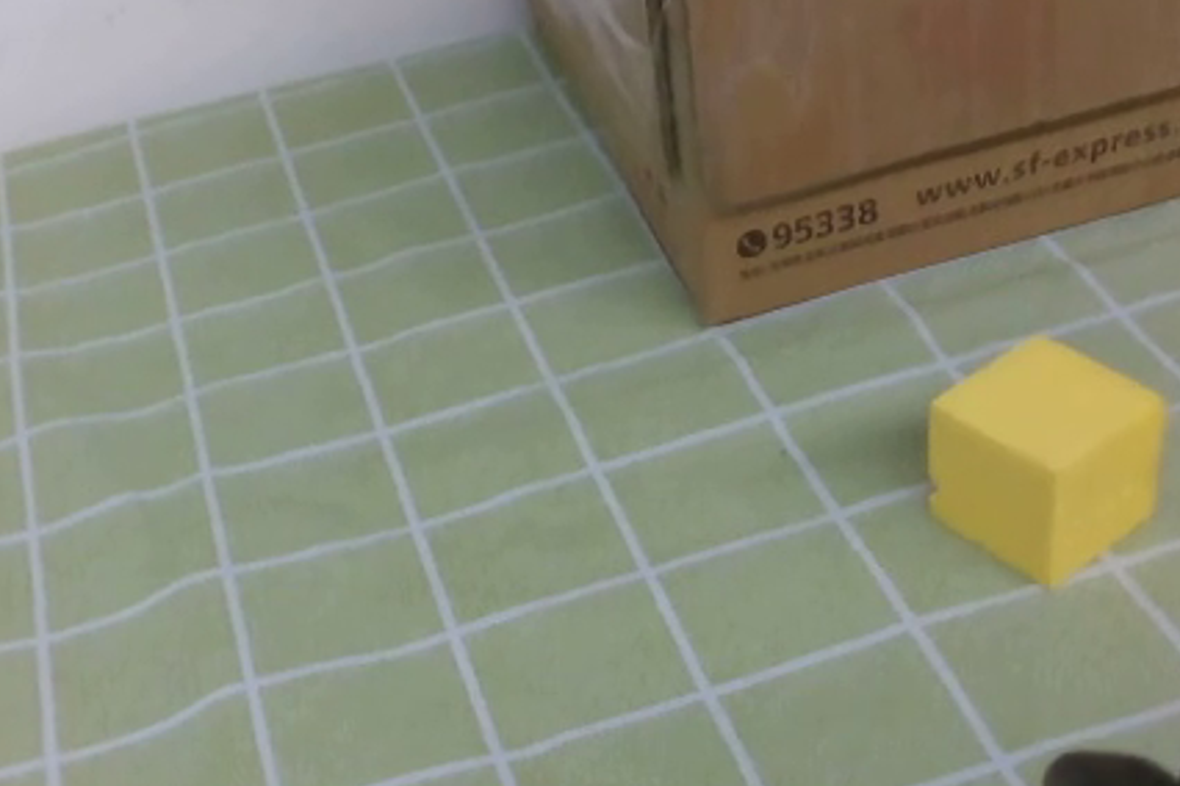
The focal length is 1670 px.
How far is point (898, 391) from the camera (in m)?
0.443
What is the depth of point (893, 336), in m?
0.461
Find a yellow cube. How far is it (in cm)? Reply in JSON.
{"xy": [1048, 441], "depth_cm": 37.0}
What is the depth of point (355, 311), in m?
0.511
